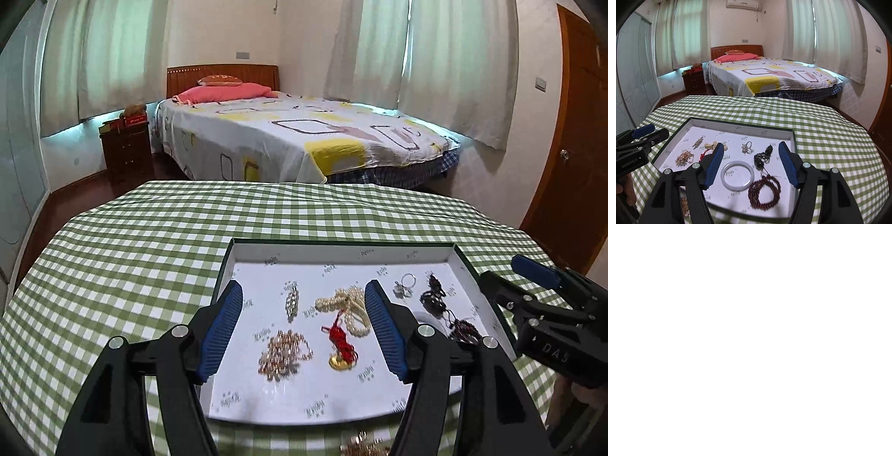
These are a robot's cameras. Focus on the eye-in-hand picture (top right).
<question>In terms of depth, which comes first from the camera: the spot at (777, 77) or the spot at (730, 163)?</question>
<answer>The spot at (730, 163)</answer>
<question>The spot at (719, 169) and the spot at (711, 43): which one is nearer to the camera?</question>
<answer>The spot at (719, 169)</answer>
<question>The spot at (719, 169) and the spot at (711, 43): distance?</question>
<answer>259.5cm</answer>
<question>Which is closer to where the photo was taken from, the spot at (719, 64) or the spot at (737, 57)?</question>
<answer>The spot at (719, 64)</answer>
